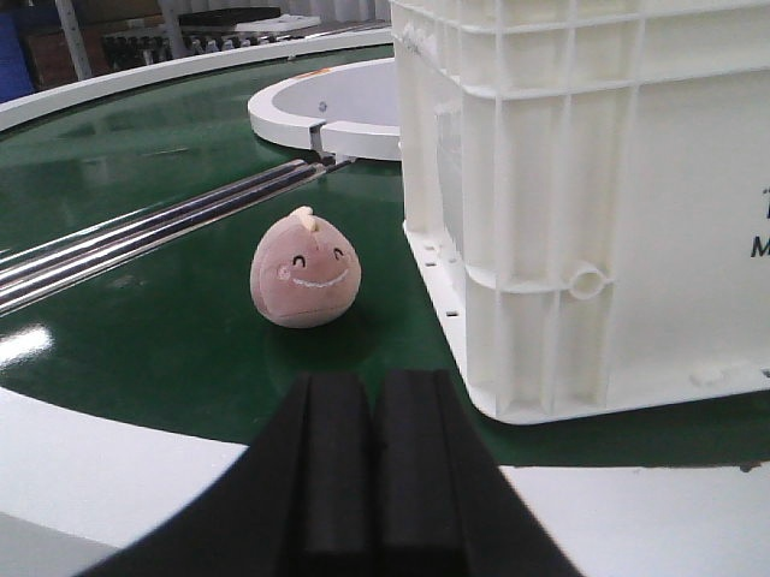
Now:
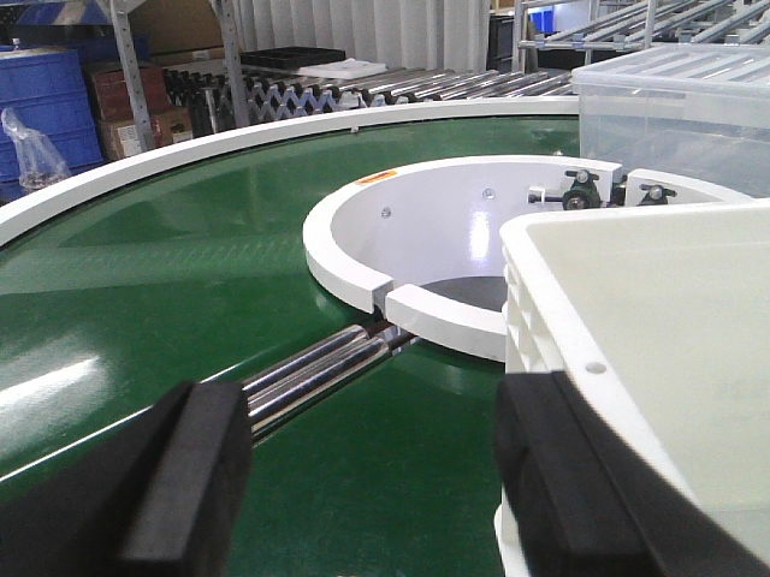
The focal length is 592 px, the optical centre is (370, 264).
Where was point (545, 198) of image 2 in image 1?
hidden
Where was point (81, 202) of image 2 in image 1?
[39, 115]
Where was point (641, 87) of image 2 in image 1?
out of view
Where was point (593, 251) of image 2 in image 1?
out of view
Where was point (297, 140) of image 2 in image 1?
[238, 68]
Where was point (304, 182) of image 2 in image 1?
[248, 91]
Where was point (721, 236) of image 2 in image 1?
out of view
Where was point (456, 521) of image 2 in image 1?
[376, 236]
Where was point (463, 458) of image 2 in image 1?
[383, 210]
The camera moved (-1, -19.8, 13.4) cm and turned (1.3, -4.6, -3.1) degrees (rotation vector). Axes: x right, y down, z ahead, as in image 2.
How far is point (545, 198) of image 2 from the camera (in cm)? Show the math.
Same point in image 1: hidden, so can't triangulate
Depth by eye ≈ 104.3 cm
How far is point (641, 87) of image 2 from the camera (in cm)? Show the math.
Same point in image 1: out of view, so can't triangulate
Depth by eye ≈ 97.9 cm
